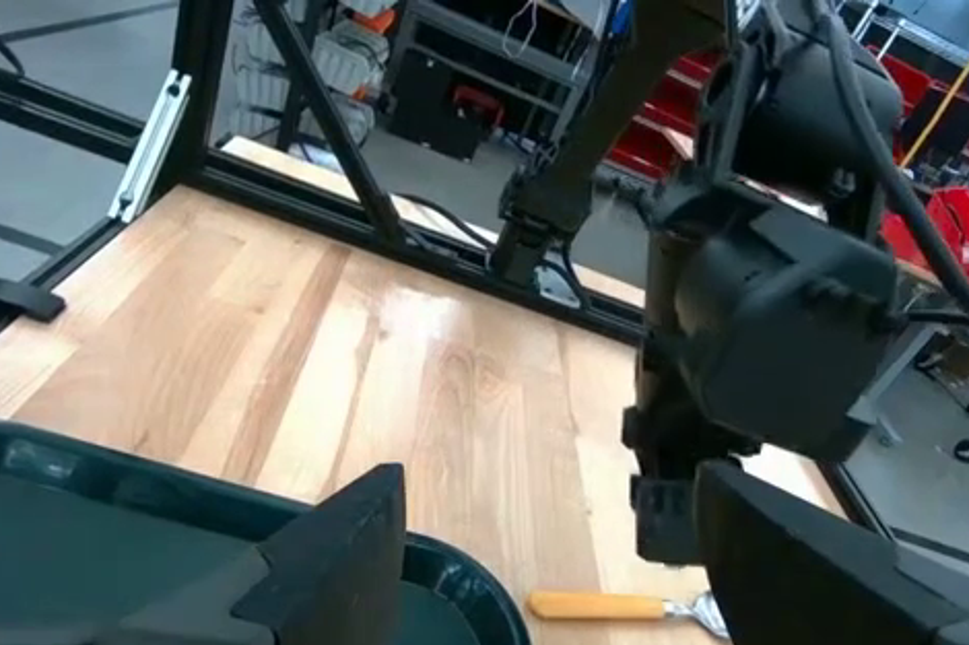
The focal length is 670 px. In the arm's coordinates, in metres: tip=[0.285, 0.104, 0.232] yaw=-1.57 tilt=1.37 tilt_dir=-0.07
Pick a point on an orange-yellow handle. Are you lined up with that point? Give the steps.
Orange-yellow handle: pixel (551, 604)
Spot straight below the gripper: below the image
Gap right in the image ≈ 0.115 m
Gap up in the image ≈ 0.185 m
Image right, in the arm's axes = (cos(yaw), sin(yaw)) = (cos(-1.57), sin(-1.57)) = (0.001, -1.000)
Image up, in the arm's axes = (-sin(yaw), cos(yaw)) = (1.000, 0.001)
Move = gap right * image right + gap up * image up = 0.115 * (0.001, -1.000) + 0.185 * (1.000, 0.001) = (0.185, -0.115) m
Goal = tip + move = (0.285, 0.104) + (0.185, -0.115) = (0.470, -0.011) m
Distance to move = sqrt(0.185^2 + (-0.115)^2) = 0.218 m
Lined up (within 0.02 m)? 0.218 >= 0.02, so no
